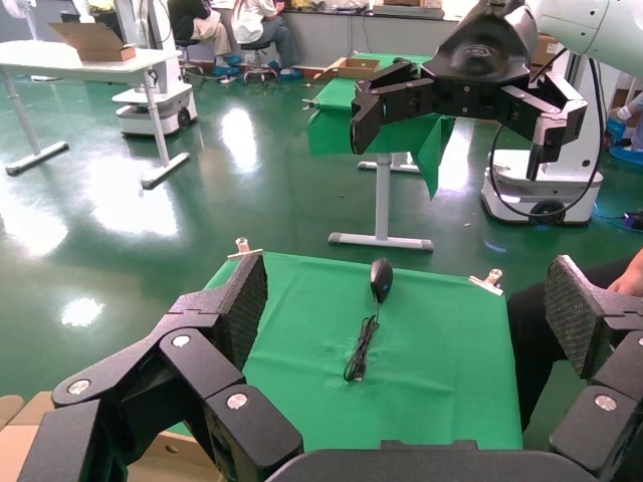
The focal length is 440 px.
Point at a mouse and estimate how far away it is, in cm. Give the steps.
Location: (380, 270)
Endpoints: (381, 258), (381, 302)
Span in pixels = 302 - 258 = 44 px
True span ≈ 8.6 cm
Distance from the camera = focal length · true span / span in pixels = 440 · 8.6 / 44 = 86.0 cm
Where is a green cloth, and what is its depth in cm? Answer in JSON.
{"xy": [436, 394], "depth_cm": 67.4}
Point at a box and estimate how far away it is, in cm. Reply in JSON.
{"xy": [95, 42], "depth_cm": 238.5}
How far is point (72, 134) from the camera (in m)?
3.25
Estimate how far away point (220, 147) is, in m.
3.18
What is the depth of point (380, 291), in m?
0.83
